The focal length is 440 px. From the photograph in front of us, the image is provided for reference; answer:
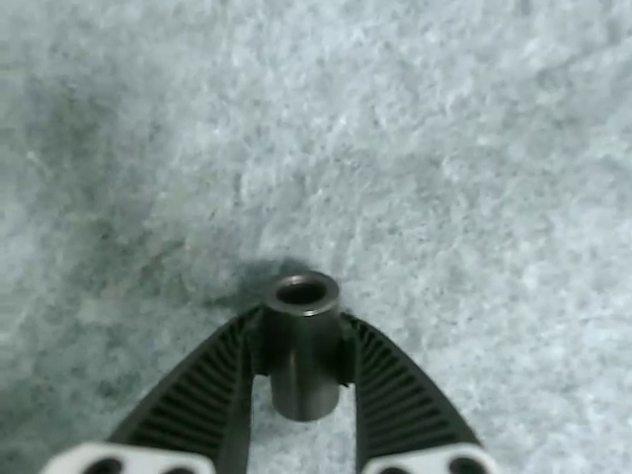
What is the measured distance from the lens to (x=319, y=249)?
13.2 centimetres

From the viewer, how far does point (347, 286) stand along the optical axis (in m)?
0.131

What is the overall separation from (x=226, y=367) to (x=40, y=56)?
0.122m

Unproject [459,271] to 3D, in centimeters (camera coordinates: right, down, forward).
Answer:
(3.7, 0.9, 12.7)

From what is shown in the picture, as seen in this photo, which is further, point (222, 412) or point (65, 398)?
point (65, 398)

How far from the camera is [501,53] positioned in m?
0.125

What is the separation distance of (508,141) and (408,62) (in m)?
0.036

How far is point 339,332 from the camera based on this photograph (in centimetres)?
11.3

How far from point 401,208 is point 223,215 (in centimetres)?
5.4

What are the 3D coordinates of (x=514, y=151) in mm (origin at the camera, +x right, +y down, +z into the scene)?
(52, -24, 125)

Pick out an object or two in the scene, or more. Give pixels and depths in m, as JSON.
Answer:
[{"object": "dark sleeve", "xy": [301, 346], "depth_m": 0.107}]

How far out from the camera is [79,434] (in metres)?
0.143

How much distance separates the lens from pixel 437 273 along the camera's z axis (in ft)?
0.419

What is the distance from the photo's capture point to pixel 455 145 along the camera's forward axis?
12.7cm

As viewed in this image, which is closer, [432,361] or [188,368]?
[188,368]

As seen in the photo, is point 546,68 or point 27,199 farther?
point 27,199

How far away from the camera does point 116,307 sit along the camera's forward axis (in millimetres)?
141

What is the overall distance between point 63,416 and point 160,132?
0.097m
